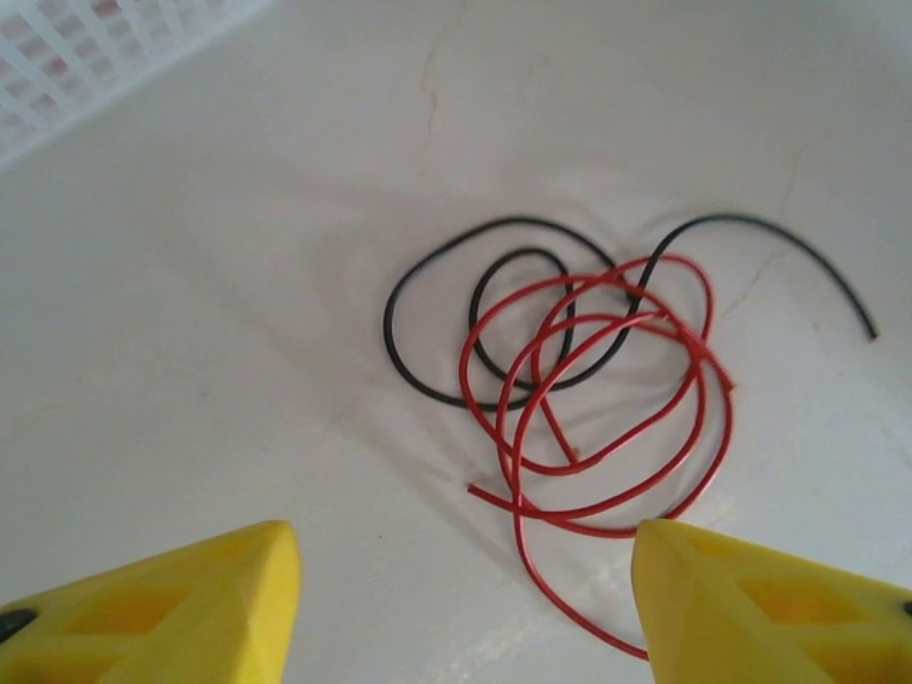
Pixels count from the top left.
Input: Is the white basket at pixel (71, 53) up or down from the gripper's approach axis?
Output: up
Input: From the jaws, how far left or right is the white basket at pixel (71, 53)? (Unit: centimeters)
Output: 11.9 left
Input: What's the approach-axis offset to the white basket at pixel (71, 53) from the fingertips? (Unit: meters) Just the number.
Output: 0.119
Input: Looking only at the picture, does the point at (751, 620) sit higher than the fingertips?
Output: no
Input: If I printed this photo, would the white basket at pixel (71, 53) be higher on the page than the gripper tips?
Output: yes
